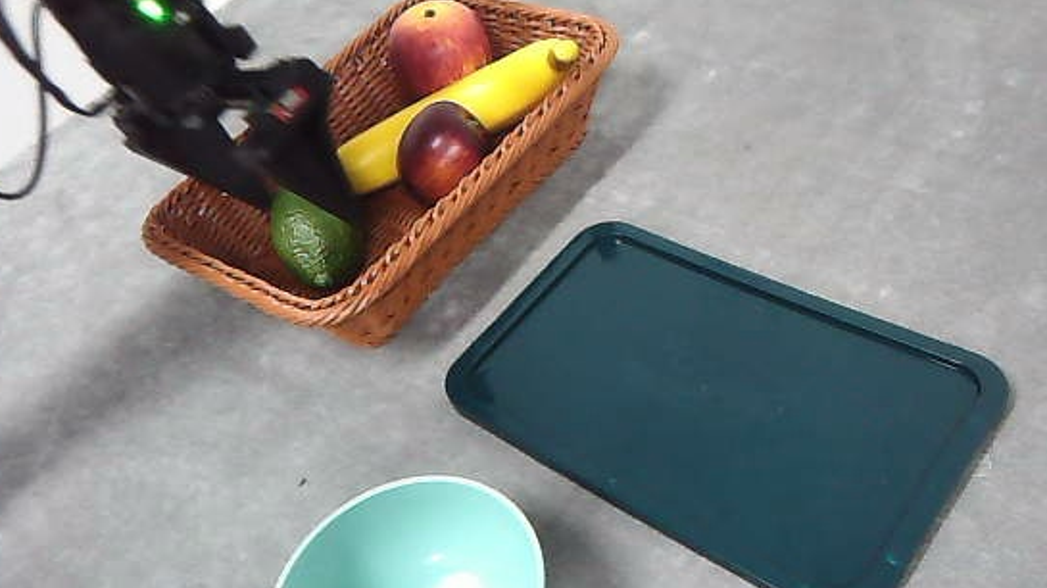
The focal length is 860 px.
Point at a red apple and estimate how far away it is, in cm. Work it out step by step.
Position in the image: (438, 45)
Edges: (391, 66), (479, 20)
Size in the image = √((479 − 391)² + (66 − 20)²) = 99 px
Real size ≈ 6.9 cm
Depth = focal length × real size ÷ size in the image = 860 × 6.9 ÷ 99 = 59.9 cm
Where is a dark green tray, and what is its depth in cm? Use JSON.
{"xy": [729, 412], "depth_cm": 44.7}
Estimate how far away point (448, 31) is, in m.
0.583
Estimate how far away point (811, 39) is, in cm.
62.6
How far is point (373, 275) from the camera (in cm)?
46.7
